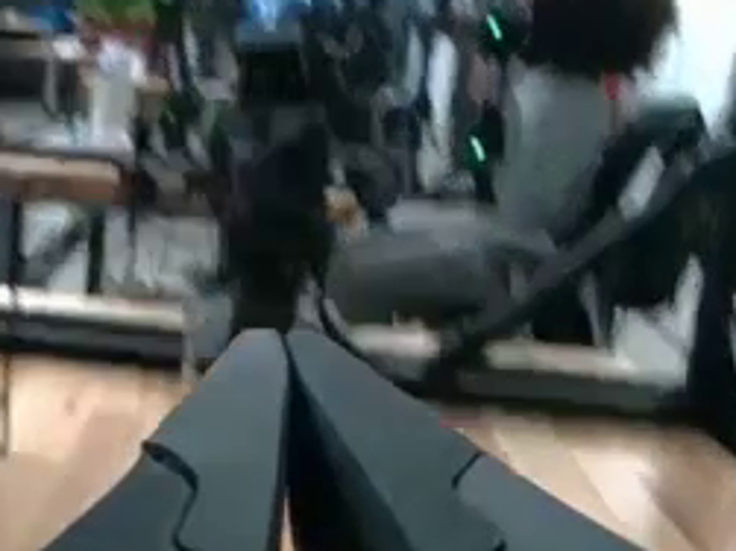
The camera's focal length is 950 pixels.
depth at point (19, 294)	83.0 cm
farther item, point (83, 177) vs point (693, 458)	point (83, 177)
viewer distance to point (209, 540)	6.1 cm
